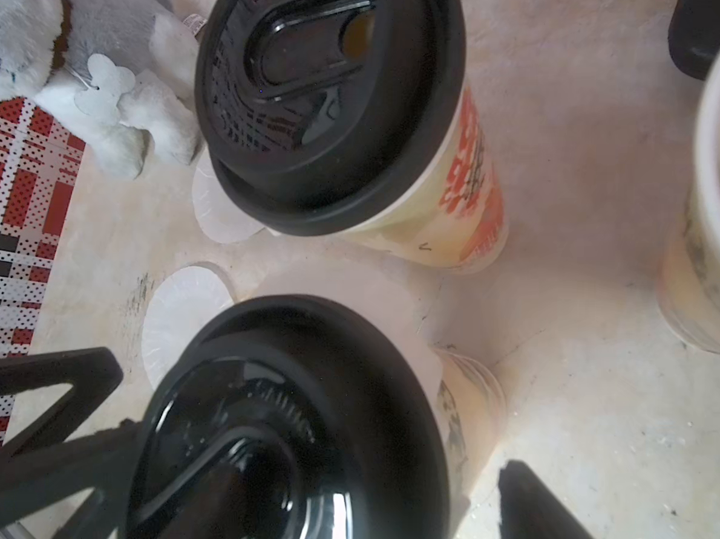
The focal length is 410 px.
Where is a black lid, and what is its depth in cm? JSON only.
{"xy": [329, 74], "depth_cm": 10.5}
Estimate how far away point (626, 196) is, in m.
0.23
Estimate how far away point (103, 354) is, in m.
0.16
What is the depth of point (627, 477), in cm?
20.9
